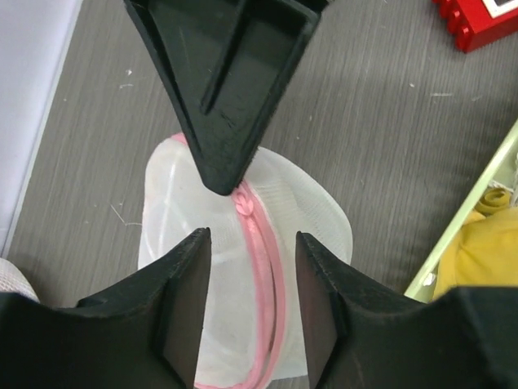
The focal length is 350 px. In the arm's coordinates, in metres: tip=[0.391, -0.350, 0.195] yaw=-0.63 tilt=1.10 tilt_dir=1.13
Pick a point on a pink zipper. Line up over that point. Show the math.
Pink zipper: at (259, 234)
Where the gripper would land: (257, 238)
Gap right in the picture ≈ 0.000 m
Gap up in the picture ≈ 0.001 m
Picture right, in the arm's axes = (cos(yaw), sin(yaw)) = (cos(-0.63), sin(-0.63)) = (0.808, -0.589)
Picture up, in the arm's axes = (-sin(yaw), cos(yaw)) = (0.589, 0.808)
Move = gap right × picture right + gap up × picture up = 0.000 × (0.808, -0.589) + 0.001 × (0.589, 0.808) = (0.001, 0.001) m
Goal = tip + move = (0.391, -0.350) + (0.001, 0.001) = (0.392, -0.349) m
Distance to move = √(0.001² + 0.001²) = 0.001 m
Lined up to begin with (within 0.02 m)? 0.001 < 0.02, so yes
